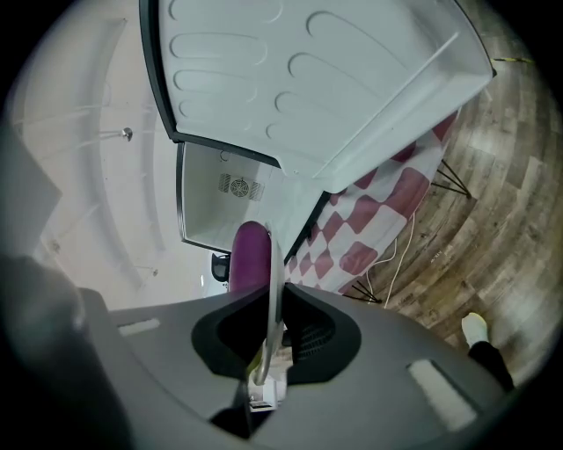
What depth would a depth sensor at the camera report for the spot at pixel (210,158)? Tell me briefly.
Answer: Somewhere near 46.2cm.
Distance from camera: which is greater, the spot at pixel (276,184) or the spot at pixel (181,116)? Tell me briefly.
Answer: the spot at pixel (276,184)
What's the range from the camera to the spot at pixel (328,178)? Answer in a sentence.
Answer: It's 28.0cm away.
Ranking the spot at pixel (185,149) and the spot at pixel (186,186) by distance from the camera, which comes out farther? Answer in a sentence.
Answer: My answer is the spot at pixel (186,186).
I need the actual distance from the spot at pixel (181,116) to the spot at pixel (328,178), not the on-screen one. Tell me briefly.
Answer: Straight line: 34.8cm.
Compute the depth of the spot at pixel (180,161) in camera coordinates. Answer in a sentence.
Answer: The spot at pixel (180,161) sits about 32.0cm away.
